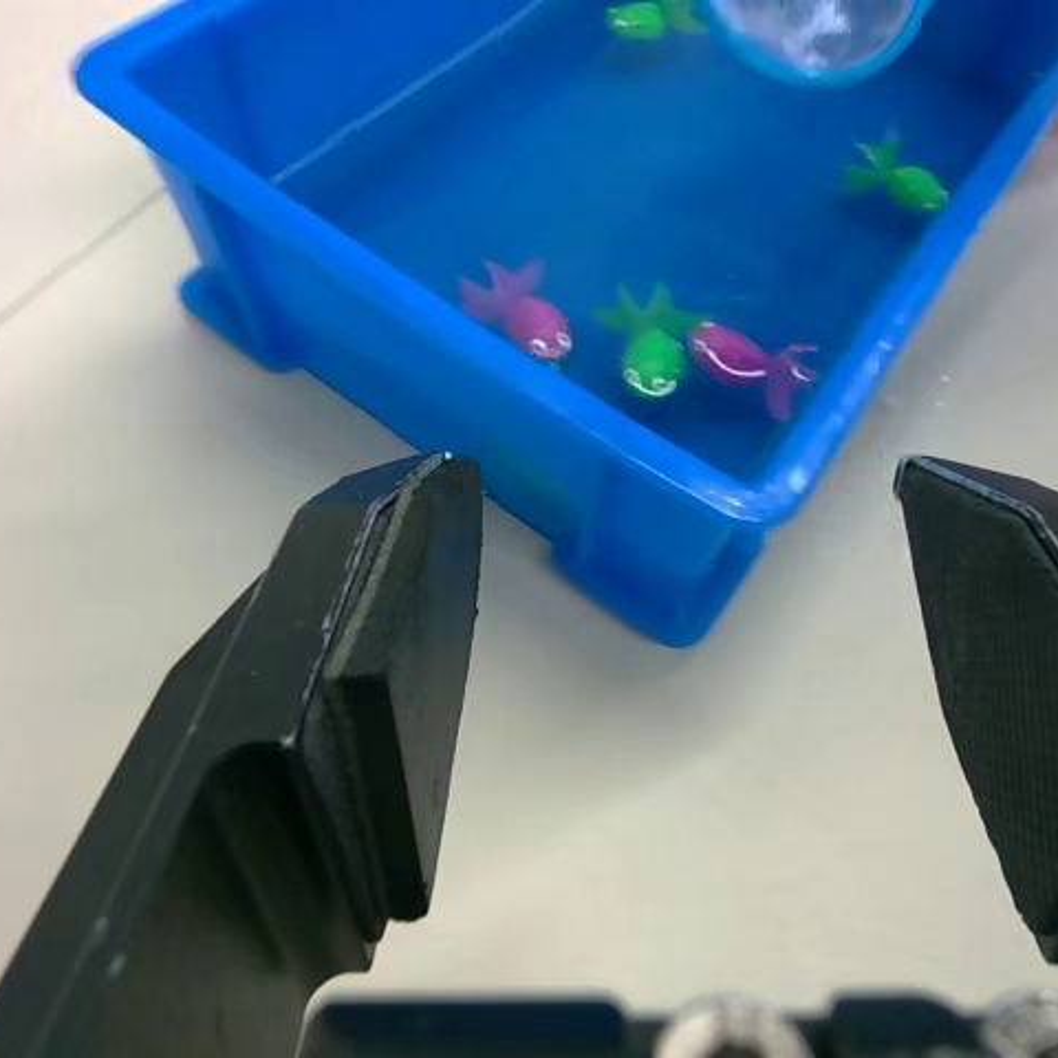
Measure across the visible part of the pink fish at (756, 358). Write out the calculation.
Physical size ≈ 3.5 cm
Endpoints: (703, 324), (801, 387)
Size in the image = sqrt((801 - 703)^2 + (387 - 324)^2) = 117 px
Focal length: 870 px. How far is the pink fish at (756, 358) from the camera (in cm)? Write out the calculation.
Distance from the camera = focal length * physical size / size in the image = 870 * 3.5 / 117 = 26.0 cm
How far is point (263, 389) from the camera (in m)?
0.255
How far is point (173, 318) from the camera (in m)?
0.265
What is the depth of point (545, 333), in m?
0.250
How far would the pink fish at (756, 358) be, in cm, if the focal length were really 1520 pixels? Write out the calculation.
Distance from the camera = focal length * physical size / size in the image = 1520 * 3.5 / 117 = 45.5 cm
